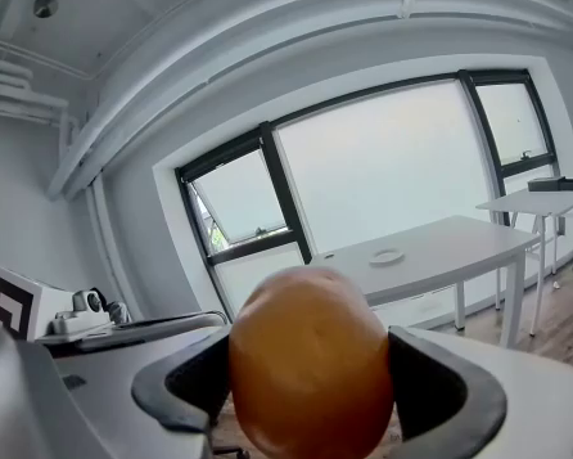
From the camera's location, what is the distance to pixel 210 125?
1.20 meters

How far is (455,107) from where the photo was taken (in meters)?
1.03

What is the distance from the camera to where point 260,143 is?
55.97 inches

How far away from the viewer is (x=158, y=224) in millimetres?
1449

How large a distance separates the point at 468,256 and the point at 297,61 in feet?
4.49

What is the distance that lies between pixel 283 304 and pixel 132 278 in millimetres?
2199

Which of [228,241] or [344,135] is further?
[228,241]

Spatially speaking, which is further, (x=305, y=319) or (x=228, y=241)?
(x=228, y=241)

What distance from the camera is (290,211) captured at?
56.07 inches

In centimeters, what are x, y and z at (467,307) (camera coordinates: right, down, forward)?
(121.8, 54.7, 94.4)

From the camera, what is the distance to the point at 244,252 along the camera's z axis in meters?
1.62

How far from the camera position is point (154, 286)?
1585 millimetres

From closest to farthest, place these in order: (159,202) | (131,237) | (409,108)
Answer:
(409,108) → (159,202) → (131,237)

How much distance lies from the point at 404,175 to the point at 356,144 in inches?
16.66

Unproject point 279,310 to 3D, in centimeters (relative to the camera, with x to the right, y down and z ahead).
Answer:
(-0.4, 3.7, 8.5)

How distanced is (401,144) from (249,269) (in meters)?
1.60

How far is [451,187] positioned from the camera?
1.16 meters

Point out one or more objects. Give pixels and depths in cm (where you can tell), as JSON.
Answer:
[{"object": "food", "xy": [310, 370]}, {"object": "plate", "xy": [386, 257], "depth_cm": 71.4}]
